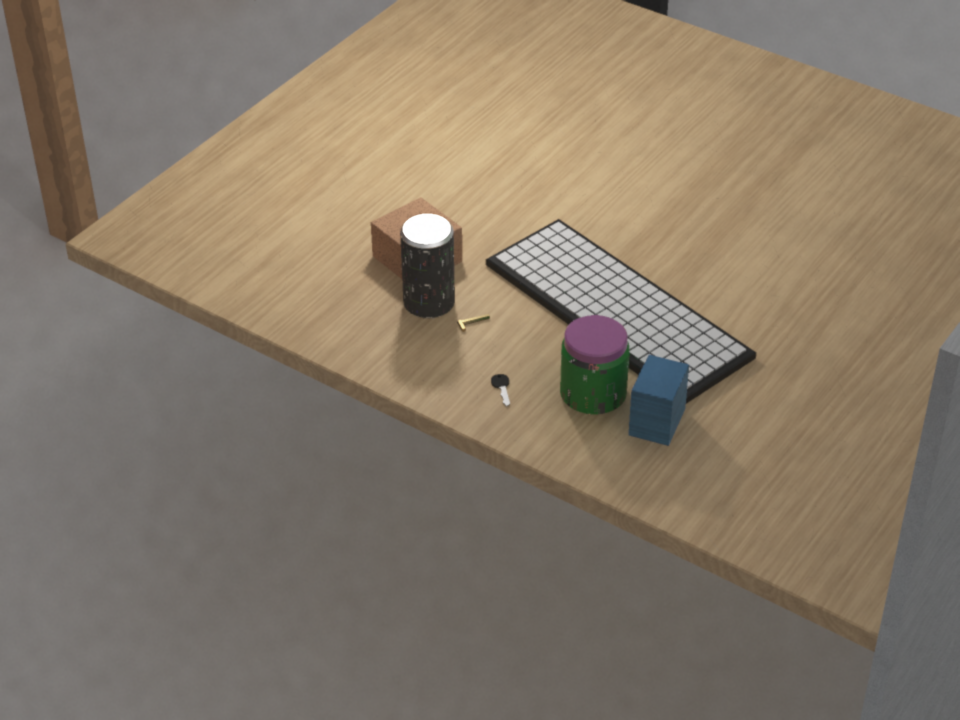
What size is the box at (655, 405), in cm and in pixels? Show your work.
Real span: about 9.9 cm
Edges: (647, 440), (668, 359)
Apparent span = sqrt((668 - 647)^2 + (440 - 359)^2) = 84 px
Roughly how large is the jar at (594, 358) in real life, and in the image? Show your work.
Real span: about 11.8 cm
Edges: (593, 414), (596, 315)
Apparent span = sqrt((596 - 593)^2 + (414 - 315)^2) = 99 px
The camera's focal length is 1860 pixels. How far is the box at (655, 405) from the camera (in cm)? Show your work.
Depth = focal length * real span / apparent span = 1860 * 9.9 / 84 = 219.2 cm
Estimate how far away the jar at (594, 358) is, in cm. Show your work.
Depth = focal length * real span / apparent span = 1860 * 11.8 / 99 = 221.7 cm
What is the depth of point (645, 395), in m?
2.140
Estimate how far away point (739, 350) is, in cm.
227.8
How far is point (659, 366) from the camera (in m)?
2.172
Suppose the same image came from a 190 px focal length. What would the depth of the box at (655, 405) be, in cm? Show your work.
Depth = focal length * real span / apparent span = 190 * 9.9 / 84 = 22.4 cm
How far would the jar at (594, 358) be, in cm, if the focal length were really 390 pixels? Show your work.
Depth = focal length * real span / apparent span = 390 * 11.8 / 99 = 46.5 cm
